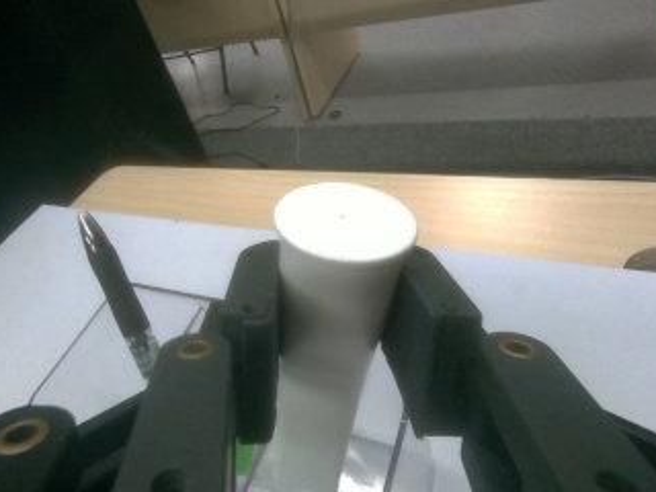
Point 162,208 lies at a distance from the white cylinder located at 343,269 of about 0.4 m.
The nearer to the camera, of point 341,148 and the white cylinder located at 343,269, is the white cylinder located at 343,269.
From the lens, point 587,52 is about 1.7 m away.
